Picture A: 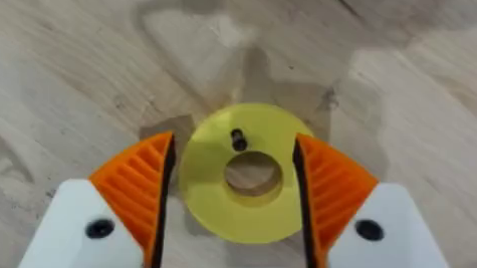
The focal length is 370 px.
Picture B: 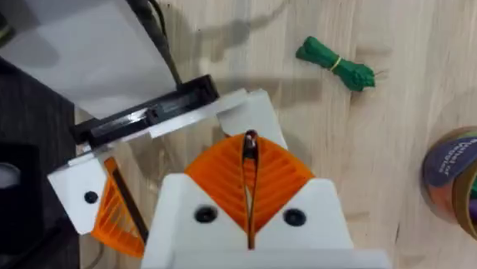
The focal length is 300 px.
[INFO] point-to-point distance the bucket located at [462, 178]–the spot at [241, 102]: 10.9 inches.
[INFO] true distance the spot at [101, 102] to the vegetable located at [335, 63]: 11.1 inches.
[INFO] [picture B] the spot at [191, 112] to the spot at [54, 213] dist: 53.6 inches.
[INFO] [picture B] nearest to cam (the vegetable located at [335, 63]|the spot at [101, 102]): The spot at [101, 102].
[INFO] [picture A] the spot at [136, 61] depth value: 8.7 inches.
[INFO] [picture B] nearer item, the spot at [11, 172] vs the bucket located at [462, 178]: The bucket located at [462, 178].
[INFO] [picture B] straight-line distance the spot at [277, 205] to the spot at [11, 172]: 55.1 inches.
